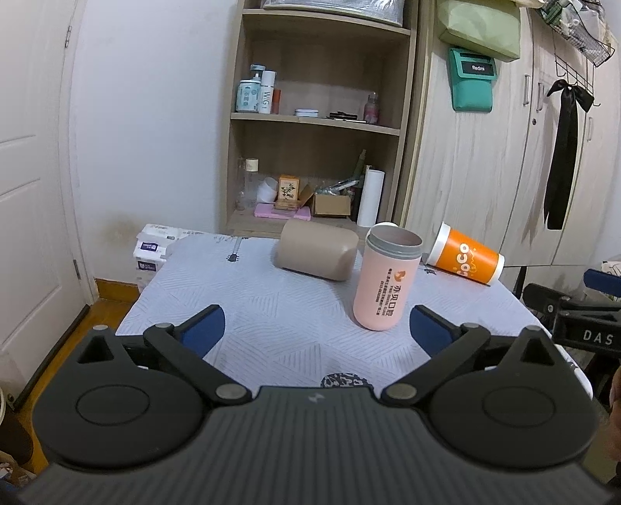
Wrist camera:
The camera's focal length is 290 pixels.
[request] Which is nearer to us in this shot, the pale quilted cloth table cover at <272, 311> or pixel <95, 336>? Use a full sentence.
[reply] Weighing the pale quilted cloth table cover at <272, 311> against pixel <95, 336> for camera distance, the nearer is pixel <95, 336>.
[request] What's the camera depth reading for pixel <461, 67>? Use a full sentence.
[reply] The range from the camera to pixel <461, 67> is 56.8 centimetres.
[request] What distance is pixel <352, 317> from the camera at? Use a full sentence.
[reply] The depth at pixel <352, 317> is 34.9 centimetres.
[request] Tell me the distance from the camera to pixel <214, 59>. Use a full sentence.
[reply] The depth of pixel <214, 59> is 90.3 centimetres.
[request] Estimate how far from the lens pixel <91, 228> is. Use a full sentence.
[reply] Pixel <91, 228> is at a depth of 111.6 centimetres.
